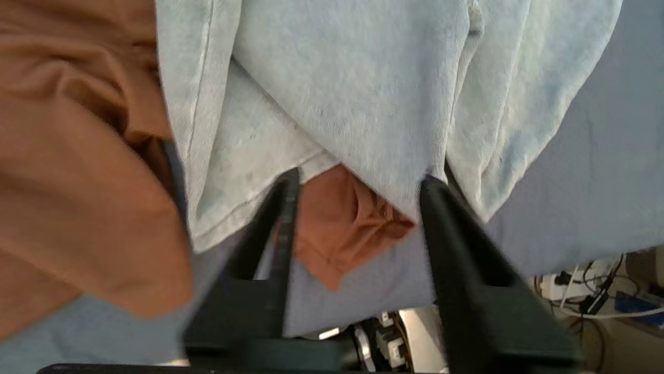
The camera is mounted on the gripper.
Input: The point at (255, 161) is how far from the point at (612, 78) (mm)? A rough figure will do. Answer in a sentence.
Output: They're about 444 mm apart.
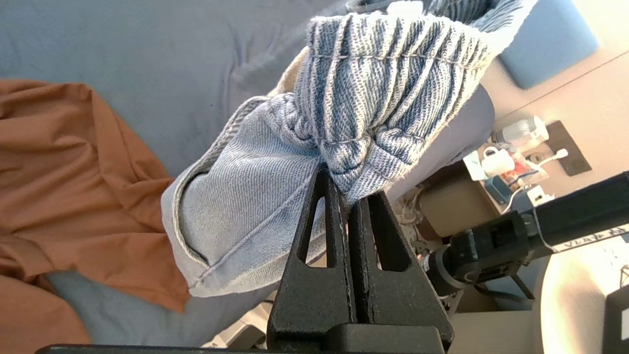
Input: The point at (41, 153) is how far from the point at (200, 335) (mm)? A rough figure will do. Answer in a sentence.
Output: They're about 384 mm apart.
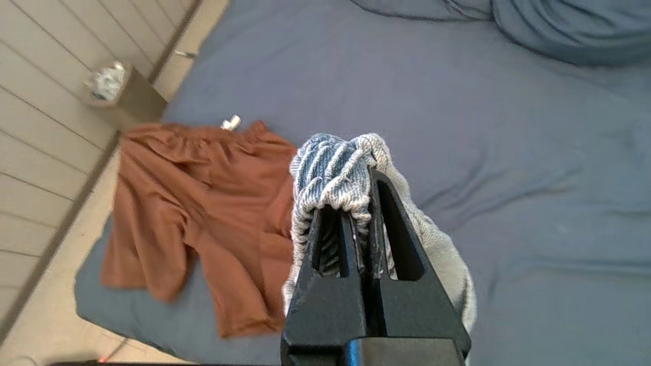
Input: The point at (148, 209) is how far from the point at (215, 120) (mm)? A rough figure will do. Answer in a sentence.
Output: They're about 267 mm apart.
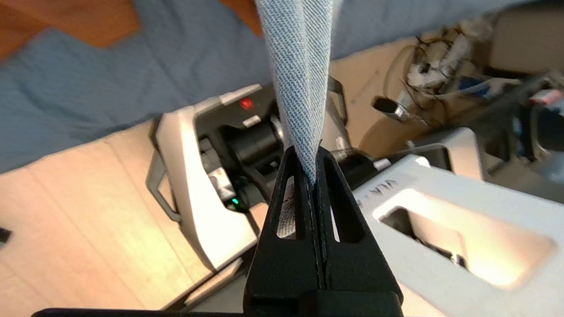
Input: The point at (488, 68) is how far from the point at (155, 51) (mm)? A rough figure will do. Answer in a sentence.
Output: They're about 1448 mm apart.
